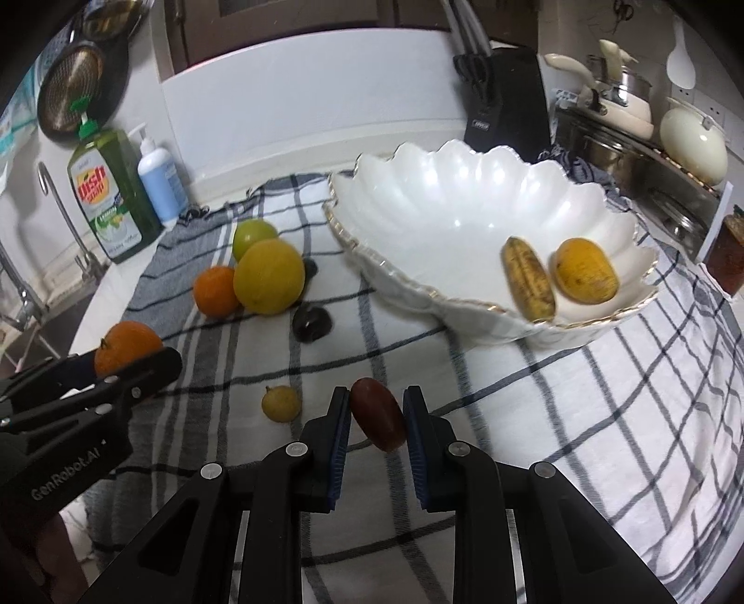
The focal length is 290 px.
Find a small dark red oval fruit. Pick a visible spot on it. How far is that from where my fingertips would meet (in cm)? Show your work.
Where the fingertips would meet: at (378, 398), depth ≈ 12.9 cm
Small dark red oval fruit: at (378, 414), depth ≈ 11.1 cm
Ahead = object depth - fingertip depth = 11.1 - 12.9 = -1.8 cm
Right of the fingertips ≈ 0.0 cm
Down from the fingertips ≈ 0.1 cm
Straight-line distance = √(ahead² + right² + down²) = √((-1.8)² + 0.0² + 0.1²) = 1.8 cm
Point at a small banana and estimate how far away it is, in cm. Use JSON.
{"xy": [529, 278], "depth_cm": 18.0}
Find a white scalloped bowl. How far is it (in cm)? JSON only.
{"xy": [447, 219], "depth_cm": 28.3}
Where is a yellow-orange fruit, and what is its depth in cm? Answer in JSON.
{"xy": [586, 271], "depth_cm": 16.8}
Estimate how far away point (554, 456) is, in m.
0.131
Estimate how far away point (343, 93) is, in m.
0.362
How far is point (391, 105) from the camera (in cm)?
39.8
